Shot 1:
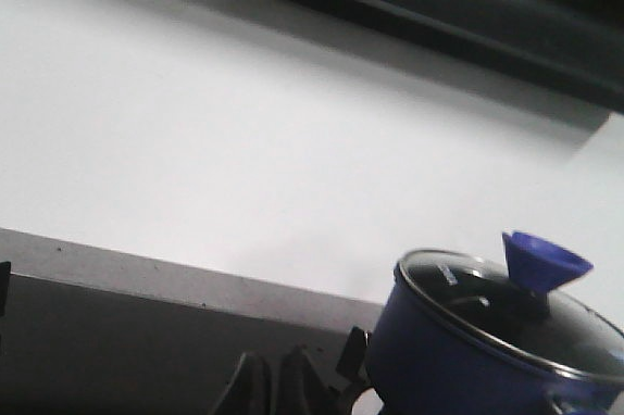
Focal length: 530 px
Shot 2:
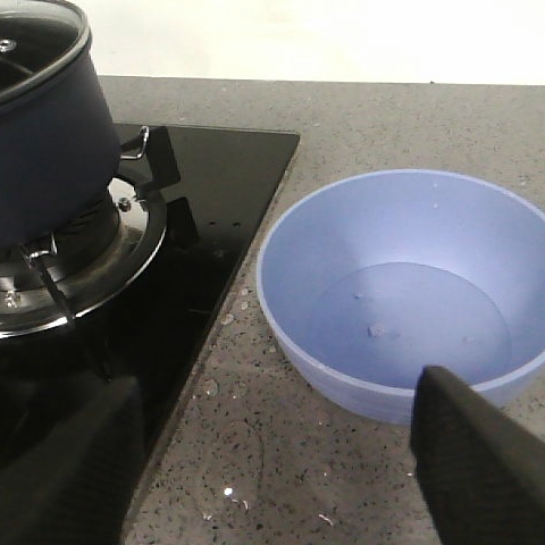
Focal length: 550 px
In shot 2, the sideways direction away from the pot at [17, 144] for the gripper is right.
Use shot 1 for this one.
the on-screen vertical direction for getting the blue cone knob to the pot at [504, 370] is down
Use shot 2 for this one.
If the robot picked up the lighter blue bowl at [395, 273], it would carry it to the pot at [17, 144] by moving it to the left in the frame.
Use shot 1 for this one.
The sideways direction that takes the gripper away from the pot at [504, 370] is left.
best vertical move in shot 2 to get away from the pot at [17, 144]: down
